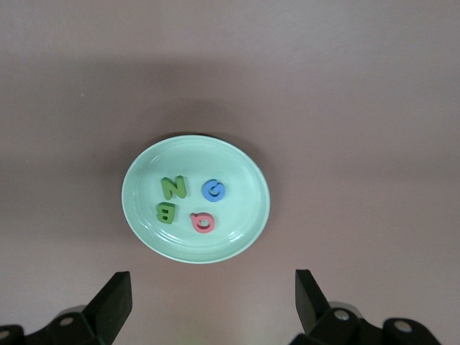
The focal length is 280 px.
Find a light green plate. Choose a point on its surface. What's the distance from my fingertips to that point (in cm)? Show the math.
Where the fingertips would meet: pixel (213, 274), depth: about 16.4 cm
Light green plate: pixel (202, 158), depth: about 36.9 cm
Forward = object depth - fingertip depth = 36.9 - 16.4 = 20.5 cm
Right of the fingertips: about -2.8 cm
Down from the fingertips: about -8.0 cm
Straight-line distance = sqrt(forward^2 + right^2 + down^2) = sqrt(20.5^2 + (-2.8)^2 + (-8.0)^2) = 22.2 cm
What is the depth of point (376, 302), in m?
0.478
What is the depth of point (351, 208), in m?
0.403
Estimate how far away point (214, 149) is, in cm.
36.2
